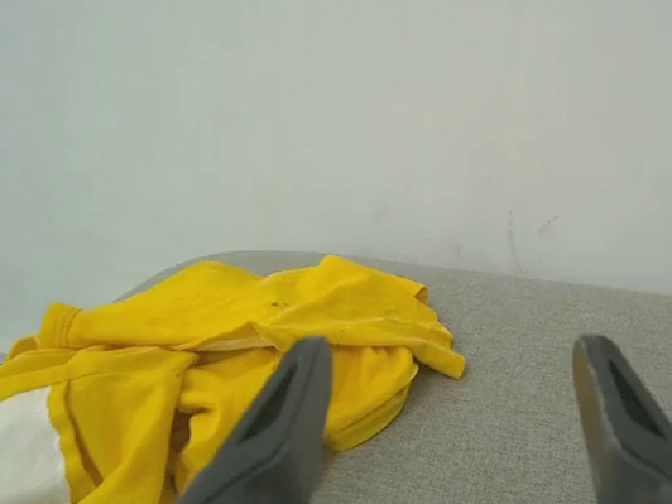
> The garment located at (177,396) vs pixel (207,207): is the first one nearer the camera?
Yes
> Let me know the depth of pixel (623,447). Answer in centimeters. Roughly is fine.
The camera is 7 cm from pixel (623,447).
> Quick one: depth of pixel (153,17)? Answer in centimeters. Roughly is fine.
Pixel (153,17) sits about 69 cm away.
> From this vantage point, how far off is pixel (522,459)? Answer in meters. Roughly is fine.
Close to 0.29 m.
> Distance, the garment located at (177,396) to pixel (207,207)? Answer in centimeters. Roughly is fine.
About 48 cm.
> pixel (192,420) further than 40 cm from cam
No
